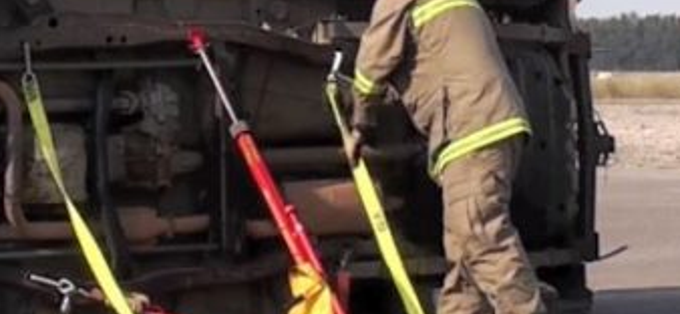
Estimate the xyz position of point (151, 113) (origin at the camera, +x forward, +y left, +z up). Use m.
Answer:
(7.79, 0.81, 0.19)

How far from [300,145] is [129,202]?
2.80ft

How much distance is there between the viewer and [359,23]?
8.27m

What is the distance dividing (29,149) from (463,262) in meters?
1.86

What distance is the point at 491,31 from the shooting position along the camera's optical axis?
750 centimetres

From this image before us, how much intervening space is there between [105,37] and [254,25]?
2.51 ft

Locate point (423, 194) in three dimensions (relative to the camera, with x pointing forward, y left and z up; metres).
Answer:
(8.36, -0.39, -0.17)

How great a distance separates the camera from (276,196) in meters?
7.58

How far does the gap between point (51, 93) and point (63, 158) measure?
0.96 feet

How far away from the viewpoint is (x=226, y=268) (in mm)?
7892

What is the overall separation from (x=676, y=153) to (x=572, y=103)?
21.6 meters

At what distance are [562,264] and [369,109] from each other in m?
1.63

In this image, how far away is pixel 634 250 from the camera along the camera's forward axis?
13599 mm

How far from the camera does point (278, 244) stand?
8.08 meters

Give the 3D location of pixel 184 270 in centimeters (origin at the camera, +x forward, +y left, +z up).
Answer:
(780, 67, -49)

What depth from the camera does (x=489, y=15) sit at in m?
8.65

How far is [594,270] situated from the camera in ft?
39.9

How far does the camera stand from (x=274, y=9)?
822cm
